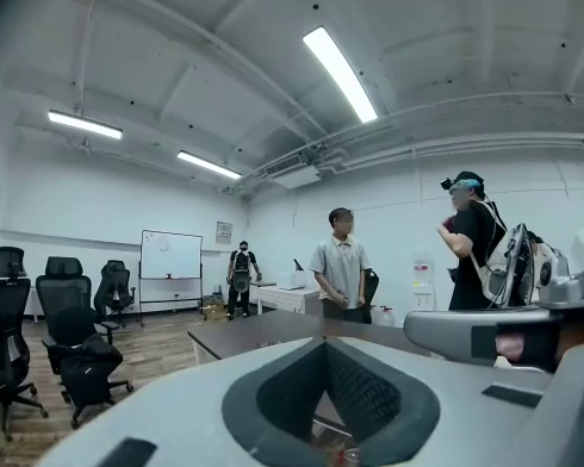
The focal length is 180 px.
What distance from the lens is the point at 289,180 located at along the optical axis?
3640 mm

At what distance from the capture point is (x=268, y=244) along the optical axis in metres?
4.48

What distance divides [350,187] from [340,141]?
2.869 ft

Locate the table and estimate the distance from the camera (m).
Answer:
(280, 330), 1.009 m

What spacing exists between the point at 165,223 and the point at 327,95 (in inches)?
155.16

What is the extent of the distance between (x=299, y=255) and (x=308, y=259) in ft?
0.77

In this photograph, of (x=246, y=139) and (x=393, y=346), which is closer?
(x=393, y=346)

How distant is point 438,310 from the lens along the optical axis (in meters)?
1.90

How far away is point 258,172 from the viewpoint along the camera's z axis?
159.57 inches

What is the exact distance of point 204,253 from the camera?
4268mm

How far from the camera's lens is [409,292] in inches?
88.16

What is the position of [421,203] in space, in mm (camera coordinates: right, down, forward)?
(1984, -513, 2355)

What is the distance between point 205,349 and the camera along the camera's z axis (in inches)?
30.52

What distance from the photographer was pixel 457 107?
1718 millimetres

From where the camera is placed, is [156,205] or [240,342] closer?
[240,342]

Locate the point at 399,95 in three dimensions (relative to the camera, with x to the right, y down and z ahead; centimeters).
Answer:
(150.7, -210.9, 204.2)

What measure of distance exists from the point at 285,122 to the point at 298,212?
6.328 ft

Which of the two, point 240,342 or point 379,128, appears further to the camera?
point 379,128
